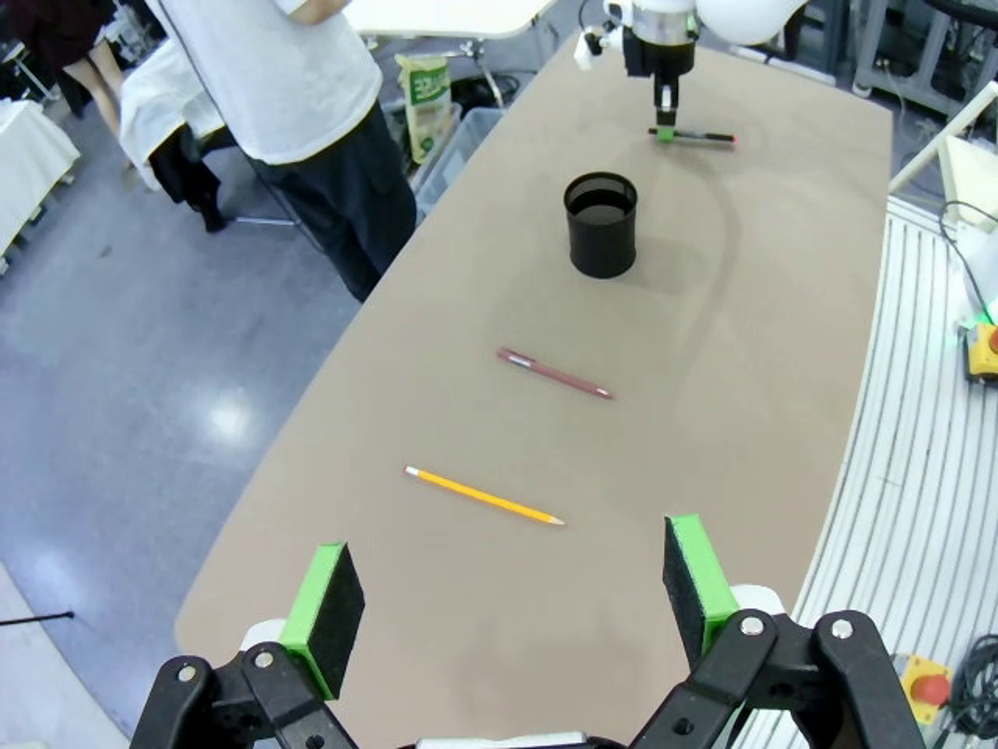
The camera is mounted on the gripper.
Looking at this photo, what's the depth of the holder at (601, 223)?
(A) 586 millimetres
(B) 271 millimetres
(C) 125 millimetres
(A) 586 millimetres
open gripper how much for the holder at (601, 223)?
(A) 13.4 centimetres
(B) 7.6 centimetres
(B) 7.6 centimetres
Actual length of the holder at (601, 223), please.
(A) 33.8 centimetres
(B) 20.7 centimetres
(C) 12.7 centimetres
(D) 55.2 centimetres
(C) 12.7 centimetres
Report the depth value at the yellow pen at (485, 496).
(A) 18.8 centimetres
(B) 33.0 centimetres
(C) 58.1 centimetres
(C) 58.1 centimetres
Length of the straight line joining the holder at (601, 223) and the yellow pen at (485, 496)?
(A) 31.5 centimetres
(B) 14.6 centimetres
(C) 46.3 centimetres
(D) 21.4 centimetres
(A) 31.5 centimetres
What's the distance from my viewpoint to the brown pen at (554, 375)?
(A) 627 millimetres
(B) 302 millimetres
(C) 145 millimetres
(A) 627 millimetres
